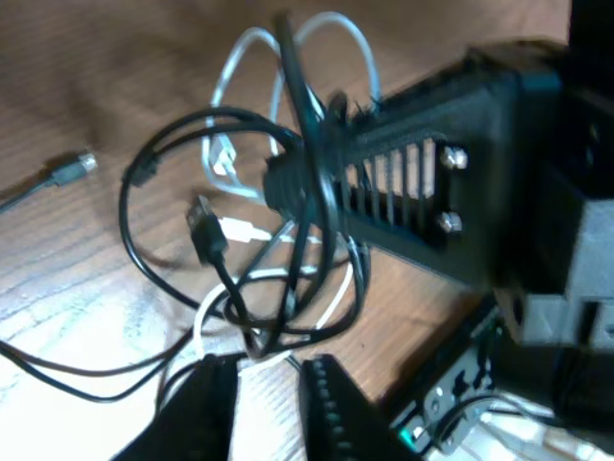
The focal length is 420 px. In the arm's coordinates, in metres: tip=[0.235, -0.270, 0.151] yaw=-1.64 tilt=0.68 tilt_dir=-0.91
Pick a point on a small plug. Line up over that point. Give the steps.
Small plug: pixel (207, 236)
Where the gripper would land: (118, 284)
Offset right in the image ≈ 0.041 m
Offset up in the image ≈ 0.028 m
Image right, in the arm's axes = (cos(yaw), sin(yaw)) = (cos(-1.64), sin(-1.64)) = (-0.069, -0.998)
Image up, in the arm's axes = (-sin(yaw), cos(yaw)) = (0.998, -0.069)
Move = offset right · image right + offset up · image up = 0.041 · (-0.069, -0.998) + 0.028 · (0.998, -0.069) = (0.025, -0.043) m
New position = tip + move = (0.235, -0.270) + (0.025, -0.043) = (0.260, -0.313) m
Length of the move = √(0.025² + (-0.043)²) = 0.050 m
Lined up before moving (within 0.02 m)? 0.050 ≥ 0.02, so no
